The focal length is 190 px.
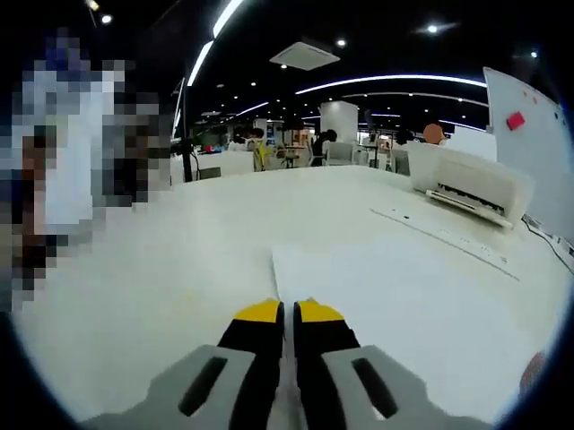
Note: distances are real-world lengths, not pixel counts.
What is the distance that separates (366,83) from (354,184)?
5169mm

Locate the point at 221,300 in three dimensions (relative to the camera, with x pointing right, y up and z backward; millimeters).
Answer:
(-49, -62, -124)

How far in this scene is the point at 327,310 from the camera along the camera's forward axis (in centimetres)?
9.6

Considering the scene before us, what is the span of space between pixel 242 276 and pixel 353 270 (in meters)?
0.098

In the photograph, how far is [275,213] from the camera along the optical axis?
11.33 inches

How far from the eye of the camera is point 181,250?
0.602 feet

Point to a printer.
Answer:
(466, 184)

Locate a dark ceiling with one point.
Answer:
(378,27)

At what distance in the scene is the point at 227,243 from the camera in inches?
8.02

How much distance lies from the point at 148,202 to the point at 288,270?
38.0cm

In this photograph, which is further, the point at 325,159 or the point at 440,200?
the point at 325,159

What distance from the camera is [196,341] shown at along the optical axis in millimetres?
88

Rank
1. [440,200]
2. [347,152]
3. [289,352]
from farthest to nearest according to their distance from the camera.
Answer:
1. [347,152]
2. [440,200]
3. [289,352]

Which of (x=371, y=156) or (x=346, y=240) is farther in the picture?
(x=371, y=156)

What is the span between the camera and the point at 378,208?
1.045 feet

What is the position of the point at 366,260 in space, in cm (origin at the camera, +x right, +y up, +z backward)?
(7.8, -4.3, -17.3)

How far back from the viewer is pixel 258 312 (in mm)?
92

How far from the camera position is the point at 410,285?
0.435ft

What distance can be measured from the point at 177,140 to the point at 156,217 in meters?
0.435
